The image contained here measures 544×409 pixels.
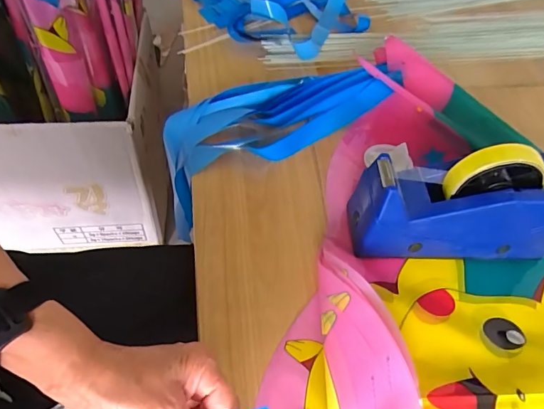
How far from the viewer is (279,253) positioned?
43.3 centimetres

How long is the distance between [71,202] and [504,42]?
2.755 feet

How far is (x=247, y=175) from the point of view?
1.612 feet

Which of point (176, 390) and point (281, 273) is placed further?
point (281, 273)

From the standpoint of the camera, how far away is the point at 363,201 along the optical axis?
1.342ft

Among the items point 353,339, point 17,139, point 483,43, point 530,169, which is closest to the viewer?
point 353,339

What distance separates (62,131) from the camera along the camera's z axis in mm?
666

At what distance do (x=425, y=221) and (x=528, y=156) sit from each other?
97mm

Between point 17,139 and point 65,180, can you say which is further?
point 65,180

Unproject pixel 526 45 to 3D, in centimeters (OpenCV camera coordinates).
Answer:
(43.3, -26.9, 74.0)

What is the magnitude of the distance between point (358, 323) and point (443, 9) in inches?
25.62

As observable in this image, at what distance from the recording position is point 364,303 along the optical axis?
354 millimetres

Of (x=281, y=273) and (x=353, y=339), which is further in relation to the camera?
(x=281, y=273)

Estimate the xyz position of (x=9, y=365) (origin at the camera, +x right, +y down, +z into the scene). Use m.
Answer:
(-0.176, 0.109, 0.265)

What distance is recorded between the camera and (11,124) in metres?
0.648

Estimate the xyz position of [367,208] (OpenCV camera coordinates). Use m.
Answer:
(0.091, 0.005, 0.403)

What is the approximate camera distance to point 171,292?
41.5 centimetres

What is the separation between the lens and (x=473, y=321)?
395mm

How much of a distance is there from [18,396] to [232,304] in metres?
0.199

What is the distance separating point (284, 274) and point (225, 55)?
0.398 metres

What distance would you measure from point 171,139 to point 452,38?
509mm

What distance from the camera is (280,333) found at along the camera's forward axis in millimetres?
373

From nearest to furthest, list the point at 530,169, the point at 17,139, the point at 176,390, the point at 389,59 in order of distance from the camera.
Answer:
1. the point at 176,390
2. the point at 530,169
3. the point at 389,59
4. the point at 17,139
